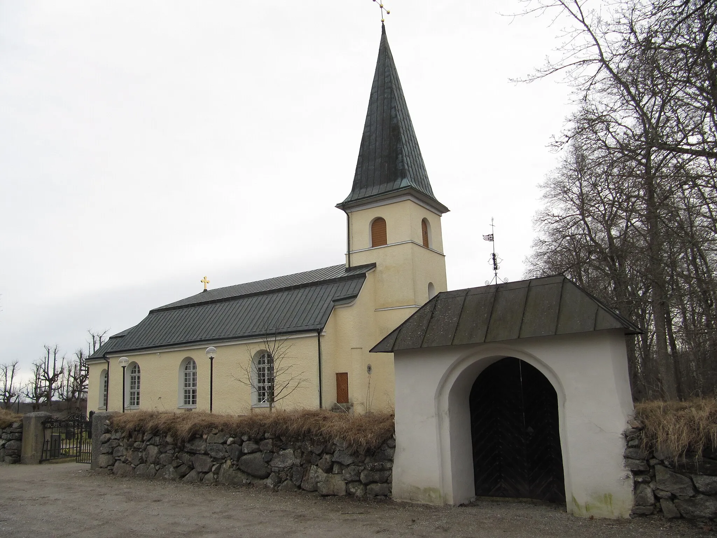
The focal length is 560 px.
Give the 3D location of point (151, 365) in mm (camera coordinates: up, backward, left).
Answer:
(-4369, -25500, 9431)

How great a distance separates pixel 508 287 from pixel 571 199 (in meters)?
16.0

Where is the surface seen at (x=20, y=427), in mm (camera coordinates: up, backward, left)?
(-4826, -17125, 10331)

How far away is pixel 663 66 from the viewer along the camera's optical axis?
741 centimetres

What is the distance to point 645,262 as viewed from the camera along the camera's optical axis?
1325cm

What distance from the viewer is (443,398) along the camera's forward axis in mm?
9281

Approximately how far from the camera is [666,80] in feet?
24.8

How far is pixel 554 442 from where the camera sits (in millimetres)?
9266

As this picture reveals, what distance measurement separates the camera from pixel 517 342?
8.68 m

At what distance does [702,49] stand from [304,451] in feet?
27.5

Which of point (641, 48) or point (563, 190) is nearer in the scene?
point (641, 48)

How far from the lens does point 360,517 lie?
8.42 metres

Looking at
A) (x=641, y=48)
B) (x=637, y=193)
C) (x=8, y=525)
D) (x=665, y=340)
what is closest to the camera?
(x=641, y=48)

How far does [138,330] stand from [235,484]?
19002 millimetres

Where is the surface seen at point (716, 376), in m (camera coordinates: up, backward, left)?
(-3.33, -17.42, -11.11)

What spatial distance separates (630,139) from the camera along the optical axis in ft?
30.9

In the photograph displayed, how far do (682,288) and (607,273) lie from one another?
17.9ft

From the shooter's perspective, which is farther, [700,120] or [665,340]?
[665,340]

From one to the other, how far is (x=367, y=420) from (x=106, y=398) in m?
24.0

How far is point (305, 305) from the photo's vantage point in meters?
22.0

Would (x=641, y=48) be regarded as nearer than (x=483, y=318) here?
Yes

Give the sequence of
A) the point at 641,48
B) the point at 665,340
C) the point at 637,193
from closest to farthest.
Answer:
the point at 641,48
the point at 637,193
the point at 665,340

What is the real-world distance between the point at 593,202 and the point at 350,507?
762 centimetres
